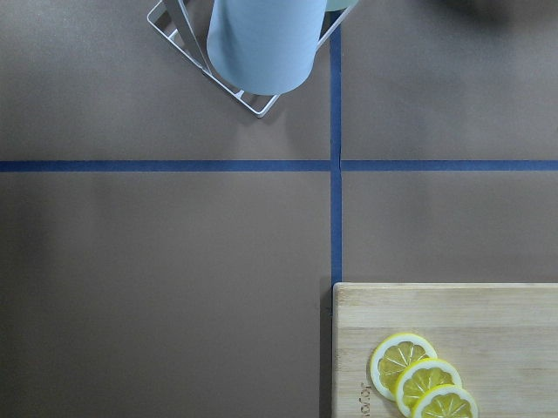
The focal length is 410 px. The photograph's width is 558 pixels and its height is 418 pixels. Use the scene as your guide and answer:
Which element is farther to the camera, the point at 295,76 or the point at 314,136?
the point at 314,136

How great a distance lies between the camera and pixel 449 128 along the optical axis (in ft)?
1.209

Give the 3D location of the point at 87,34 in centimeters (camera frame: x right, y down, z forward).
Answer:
(-17.3, -16.0, 36.4)

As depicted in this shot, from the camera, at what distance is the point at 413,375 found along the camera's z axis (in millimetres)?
342

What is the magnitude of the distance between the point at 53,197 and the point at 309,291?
24.3 cm

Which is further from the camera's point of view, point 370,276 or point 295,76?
point 370,276

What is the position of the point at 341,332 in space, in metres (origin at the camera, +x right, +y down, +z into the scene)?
(0.053, 0.105, 0.350)

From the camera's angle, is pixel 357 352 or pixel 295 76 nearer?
pixel 295 76

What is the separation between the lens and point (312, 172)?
1.199ft

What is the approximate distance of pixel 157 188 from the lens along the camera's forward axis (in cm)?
36.3

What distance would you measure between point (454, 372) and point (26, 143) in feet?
1.392

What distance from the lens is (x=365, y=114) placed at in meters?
0.368

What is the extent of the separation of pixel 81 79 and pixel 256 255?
223mm

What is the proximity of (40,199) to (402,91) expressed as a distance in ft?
1.112

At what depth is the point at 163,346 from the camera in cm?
36.0

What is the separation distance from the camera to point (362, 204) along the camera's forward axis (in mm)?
366

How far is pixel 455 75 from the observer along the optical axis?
370mm

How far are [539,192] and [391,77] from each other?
0.171 metres

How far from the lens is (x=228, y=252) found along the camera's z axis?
0.363m

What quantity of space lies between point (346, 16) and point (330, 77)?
0.058 meters

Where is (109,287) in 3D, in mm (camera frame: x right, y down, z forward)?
(-151, 68, 360)
